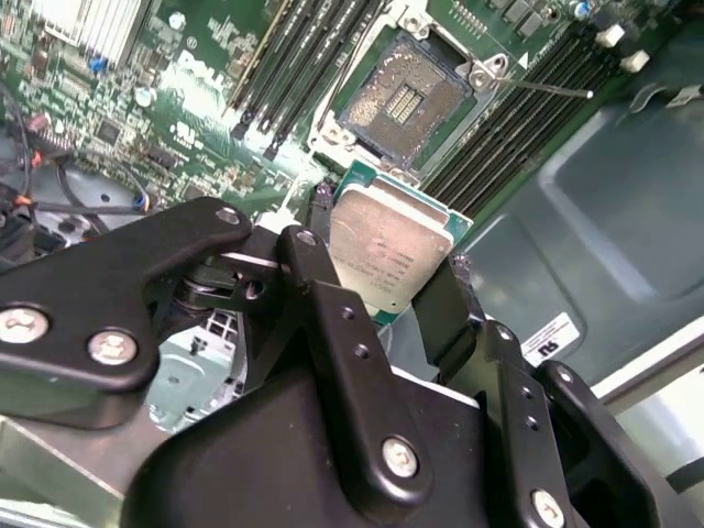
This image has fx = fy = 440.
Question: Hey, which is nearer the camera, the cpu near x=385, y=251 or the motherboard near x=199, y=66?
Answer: the cpu

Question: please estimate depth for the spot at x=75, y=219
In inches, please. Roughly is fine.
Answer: approximately 11 inches

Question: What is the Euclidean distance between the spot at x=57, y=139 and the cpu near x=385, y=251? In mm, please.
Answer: approximately 225 millimeters

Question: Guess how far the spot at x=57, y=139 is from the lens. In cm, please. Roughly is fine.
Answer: approximately 26 centimeters

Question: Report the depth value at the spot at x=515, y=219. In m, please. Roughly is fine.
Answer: approximately 0.26 meters

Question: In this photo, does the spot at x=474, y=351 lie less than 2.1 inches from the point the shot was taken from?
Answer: no

